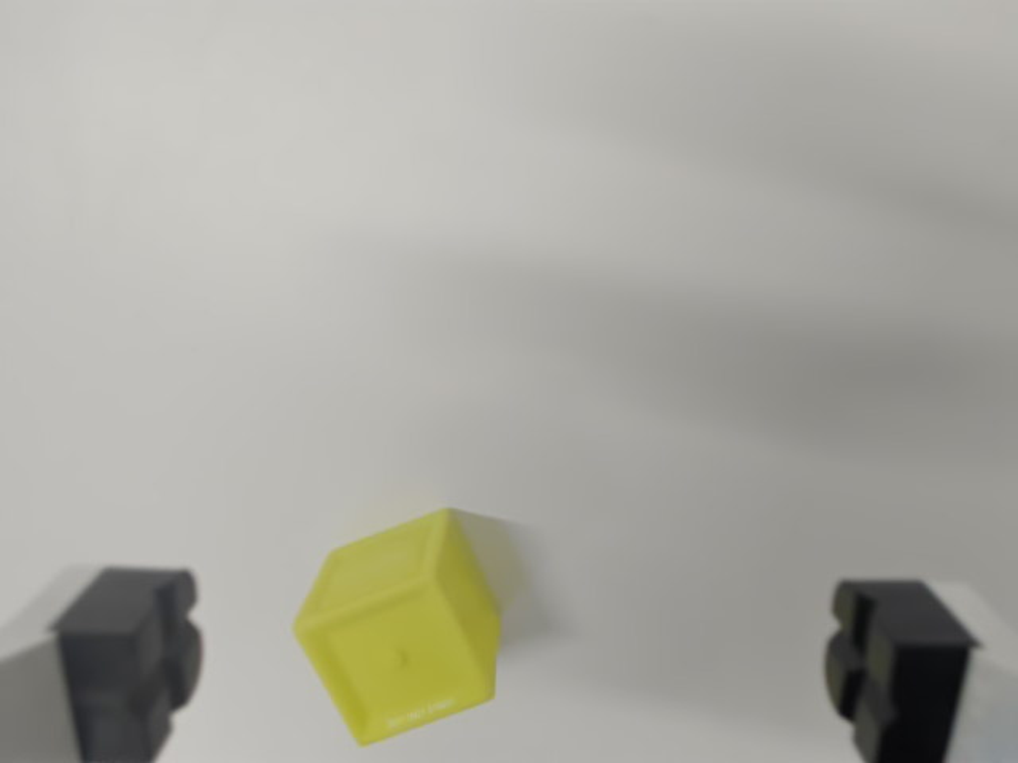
Q: Give me the width of the small yellow plastic cube, please. (Unit: inches) Answer in JSON.
A: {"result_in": 2.9}
Q: Quick one: depth of the small yellow plastic cube, in inches? Answer in JSON.
A: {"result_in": 11.1}
